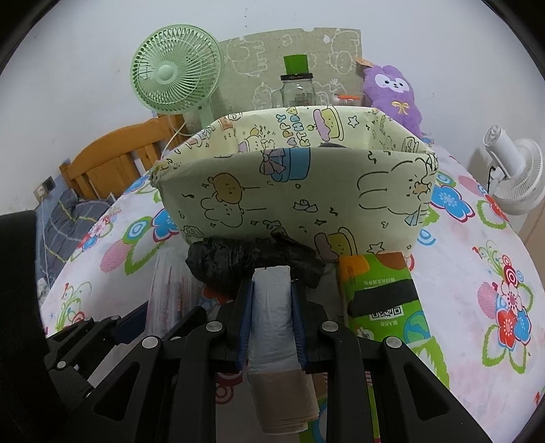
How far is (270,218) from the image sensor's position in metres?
0.139

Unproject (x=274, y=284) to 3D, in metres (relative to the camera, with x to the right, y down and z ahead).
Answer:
(0.002, 0.028, 0.113)

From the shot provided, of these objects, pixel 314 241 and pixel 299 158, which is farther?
pixel 314 241

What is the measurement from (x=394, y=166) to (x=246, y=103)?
0.564 meters

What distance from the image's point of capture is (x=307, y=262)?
0.455 ft

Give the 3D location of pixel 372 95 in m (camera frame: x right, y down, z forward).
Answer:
(0.239, -0.324, 0.371)

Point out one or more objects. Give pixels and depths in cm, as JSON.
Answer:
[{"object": "cartoon-print fabric bin", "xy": [296, 191], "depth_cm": 12.1}, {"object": "black bag roll", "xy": [252, 259], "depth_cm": 12.7}, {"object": "white bag roll", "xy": [273, 306], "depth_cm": 10.3}, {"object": "green packet", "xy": [381, 299], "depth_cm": 11.4}]

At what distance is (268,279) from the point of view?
116 millimetres

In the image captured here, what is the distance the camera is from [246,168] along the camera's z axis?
113mm

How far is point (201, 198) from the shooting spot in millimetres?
136

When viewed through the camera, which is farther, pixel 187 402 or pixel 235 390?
pixel 235 390

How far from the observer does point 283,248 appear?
0.140 m

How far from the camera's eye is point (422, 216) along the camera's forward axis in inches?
4.53

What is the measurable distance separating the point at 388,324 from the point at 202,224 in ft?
0.473

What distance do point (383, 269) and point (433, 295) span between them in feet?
0.191

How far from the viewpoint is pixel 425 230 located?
17.3 cm

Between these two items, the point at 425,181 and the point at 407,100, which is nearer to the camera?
the point at 425,181

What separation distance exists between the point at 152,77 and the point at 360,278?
0.487 meters
